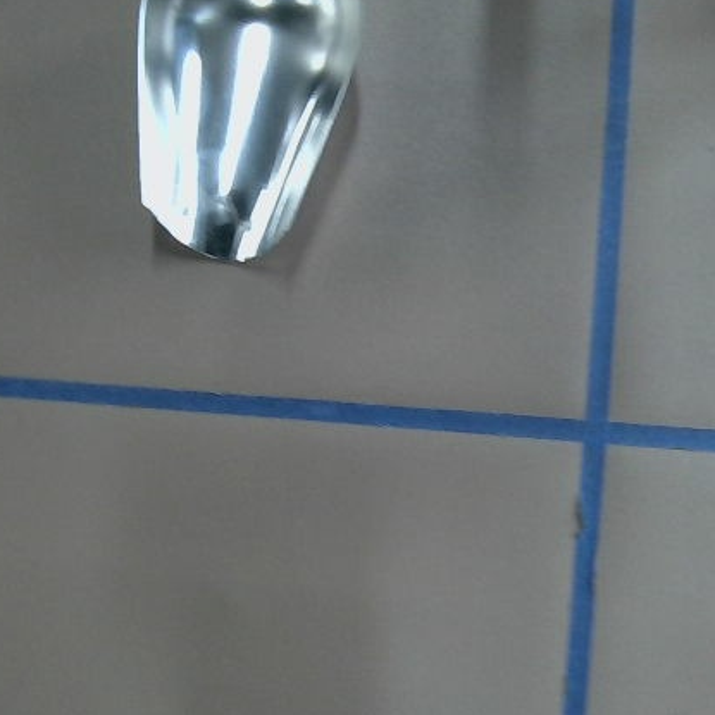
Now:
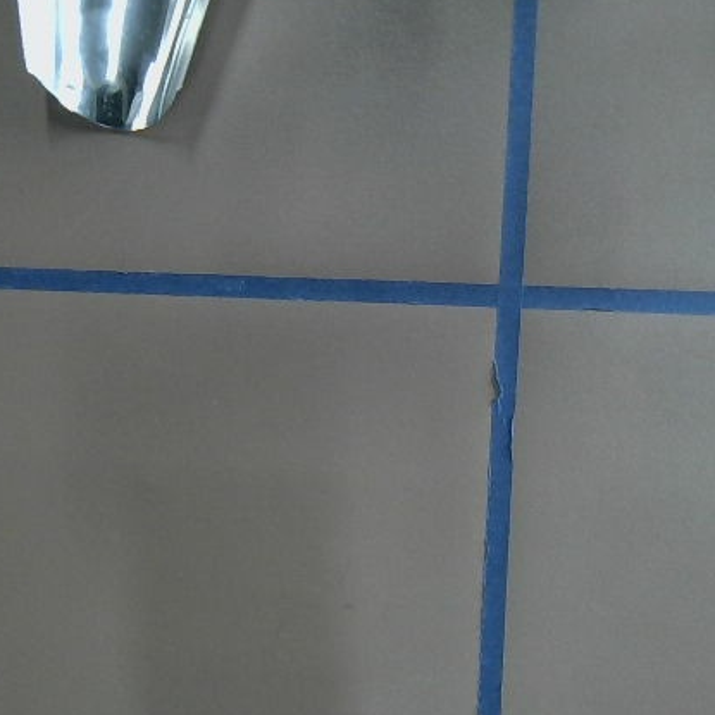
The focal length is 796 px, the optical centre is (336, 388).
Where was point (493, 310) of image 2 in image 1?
[578, 445]
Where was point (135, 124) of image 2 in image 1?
[240, 255]
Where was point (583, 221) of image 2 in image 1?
[667, 362]
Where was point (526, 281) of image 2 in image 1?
[611, 418]
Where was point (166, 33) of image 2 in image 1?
[276, 174]
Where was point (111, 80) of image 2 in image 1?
[220, 214]
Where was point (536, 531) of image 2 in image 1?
[619, 668]
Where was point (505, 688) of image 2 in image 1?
out of view
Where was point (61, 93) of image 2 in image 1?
[171, 223]
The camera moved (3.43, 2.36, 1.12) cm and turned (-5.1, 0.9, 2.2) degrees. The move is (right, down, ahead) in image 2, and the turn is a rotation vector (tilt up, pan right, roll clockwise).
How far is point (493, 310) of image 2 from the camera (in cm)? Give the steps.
Same point in image 1: (578, 445)
Lens distortion: small
With the camera's turn undone = (578, 445) rotated by (5.1, -0.9, -2.2) degrees = (565, 365)
Disparity in x = 565 − 493 = 72 px
Pixels from centre = 565 − 336 = 229 px
Depth = (focal length × move right − pixels from centre × move ahead) ÷ disparity = (796 × 3.43 − 229 × 1.12) ÷ 72 = (2730.28 − 256.48) ÷ 72 = 2473.8 ÷ 72 = 34.4 cm
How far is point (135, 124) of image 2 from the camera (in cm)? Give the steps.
Same point in image 1: (240, 255)
Lens distortion: small
With the camera's turn undone = (240, 255) rotated by (5.1, -0.9, -2.2) degrees = (219, 185)
Disparity in x = 219 − 135 = 84 px
Pixels from centre = 219 − 336 = -117 px
Depth = (focal length × move right − pixels from centre × move ahead) ÷ disparity = (796 × 3.43 − (-117) × 1.12) ÷ 84 = (2730.28 − (-131.04)) ÷ 84 = 2861.32 ÷ 84 = 34.1 cm
